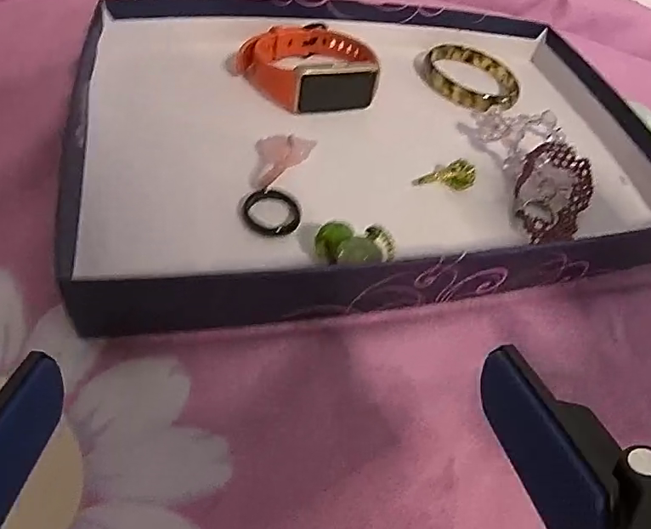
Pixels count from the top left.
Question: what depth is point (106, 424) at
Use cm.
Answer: Approx. 13.7 cm.

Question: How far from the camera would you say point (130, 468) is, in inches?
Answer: Approx. 5.2 in.

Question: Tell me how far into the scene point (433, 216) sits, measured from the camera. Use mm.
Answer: Approx. 217 mm.

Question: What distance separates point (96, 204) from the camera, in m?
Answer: Approx. 0.184 m.

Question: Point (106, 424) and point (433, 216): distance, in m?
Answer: Approx. 0.150 m.

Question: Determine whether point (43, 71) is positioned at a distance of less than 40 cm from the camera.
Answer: Yes.

